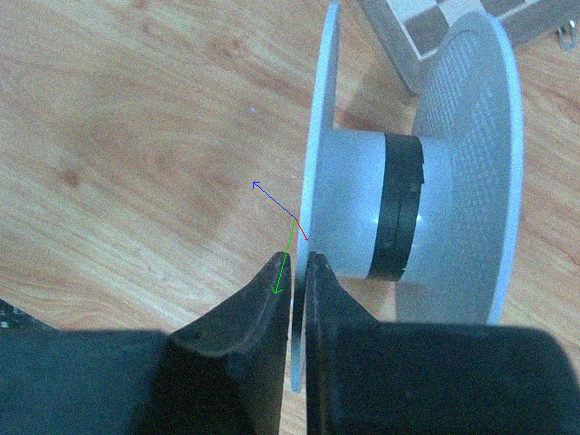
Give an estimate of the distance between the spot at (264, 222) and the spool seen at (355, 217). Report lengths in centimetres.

15.5 cm

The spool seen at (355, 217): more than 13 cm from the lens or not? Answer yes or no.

yes

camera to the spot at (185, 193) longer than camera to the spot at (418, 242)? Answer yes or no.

yes

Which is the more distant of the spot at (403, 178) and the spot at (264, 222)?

the spot at (264, 222)

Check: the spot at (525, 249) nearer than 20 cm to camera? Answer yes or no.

no

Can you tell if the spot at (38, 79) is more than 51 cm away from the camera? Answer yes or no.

no

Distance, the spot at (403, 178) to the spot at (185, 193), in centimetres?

20.5 cm

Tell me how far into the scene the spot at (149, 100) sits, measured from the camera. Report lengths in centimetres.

33.1 cm

